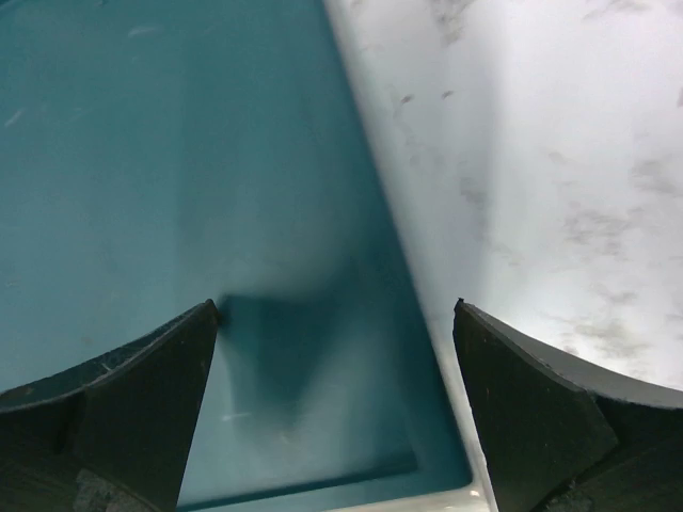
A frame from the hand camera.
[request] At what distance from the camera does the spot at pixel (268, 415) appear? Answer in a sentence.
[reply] It's roughly 15.1 cm from the lens.
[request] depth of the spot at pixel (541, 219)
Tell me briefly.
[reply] Roughly 27.2 cm.
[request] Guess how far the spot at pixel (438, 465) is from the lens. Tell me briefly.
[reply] Approximately 13.1 cm.
